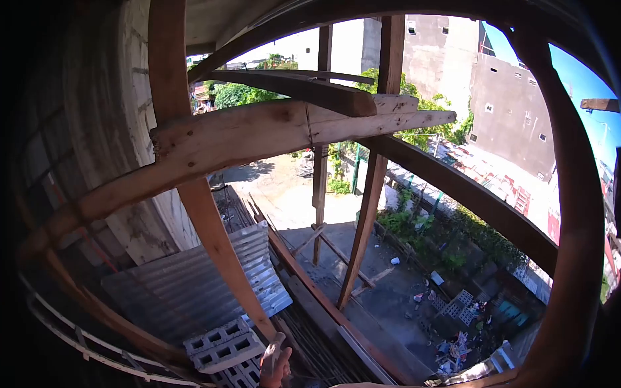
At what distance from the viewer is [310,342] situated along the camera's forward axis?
1156mm

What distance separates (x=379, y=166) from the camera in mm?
694

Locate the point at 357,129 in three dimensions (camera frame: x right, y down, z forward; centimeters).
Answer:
(12.0, -16.8, 50.1)

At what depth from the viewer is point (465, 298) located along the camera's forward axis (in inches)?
115.85

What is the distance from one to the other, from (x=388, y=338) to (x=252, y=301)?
1215 mm

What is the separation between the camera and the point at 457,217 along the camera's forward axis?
4149 millimetres

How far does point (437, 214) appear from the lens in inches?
187.21

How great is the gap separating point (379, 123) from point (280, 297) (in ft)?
4.50

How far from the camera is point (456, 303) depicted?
3.11m

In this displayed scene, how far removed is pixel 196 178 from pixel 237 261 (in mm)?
312

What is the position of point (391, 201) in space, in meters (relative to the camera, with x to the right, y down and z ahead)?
(2.675, 0.263, 6.393)

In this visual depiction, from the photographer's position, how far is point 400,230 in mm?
5533

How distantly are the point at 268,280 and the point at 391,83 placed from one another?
1.44 meters

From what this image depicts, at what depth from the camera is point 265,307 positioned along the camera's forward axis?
4.350ft

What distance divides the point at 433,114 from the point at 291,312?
5.070 ft

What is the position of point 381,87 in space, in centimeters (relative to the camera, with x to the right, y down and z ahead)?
(20.9, -32.0, 52.4)

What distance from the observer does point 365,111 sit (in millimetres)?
301

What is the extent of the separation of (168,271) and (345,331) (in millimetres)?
1176
